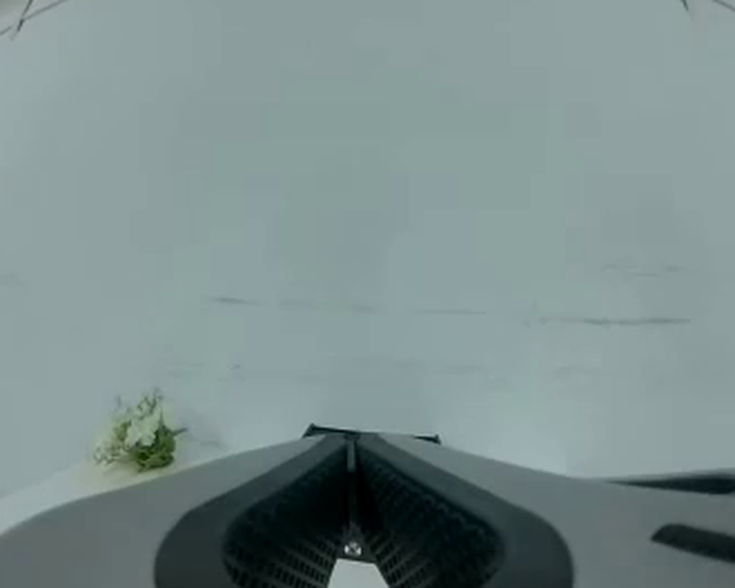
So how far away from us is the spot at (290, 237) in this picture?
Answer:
approx. 68 centimetres
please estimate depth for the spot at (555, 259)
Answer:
approx. 65 centimetres
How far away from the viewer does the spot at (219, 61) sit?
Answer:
approx. 71 centimetres
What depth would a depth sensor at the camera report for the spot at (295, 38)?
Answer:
approx. 70 centimetres
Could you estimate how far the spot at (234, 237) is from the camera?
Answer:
approx. 68 centimetres
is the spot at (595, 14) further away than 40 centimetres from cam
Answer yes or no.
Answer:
yes
